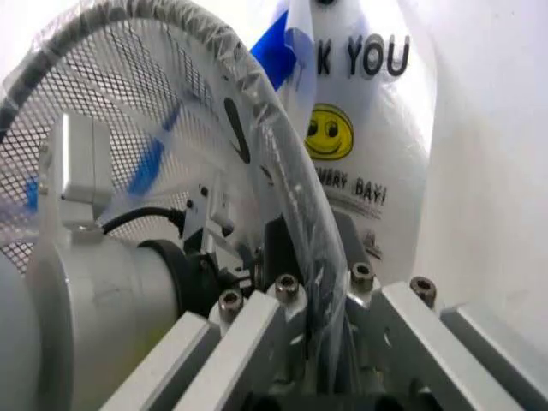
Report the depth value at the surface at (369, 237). The depth is 0.419 m.
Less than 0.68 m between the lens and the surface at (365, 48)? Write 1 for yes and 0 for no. 1
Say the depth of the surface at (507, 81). The surface at (507, 81) sits about 0.389 m away.
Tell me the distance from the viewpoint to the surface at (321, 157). That's 0.457 m.
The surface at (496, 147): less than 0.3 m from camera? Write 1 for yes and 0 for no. 0
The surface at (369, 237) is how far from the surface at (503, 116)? Looks like 0.235 m.
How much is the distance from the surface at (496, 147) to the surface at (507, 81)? Roughly 0.071 m.
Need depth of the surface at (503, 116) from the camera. About 0.402 m from the camera.
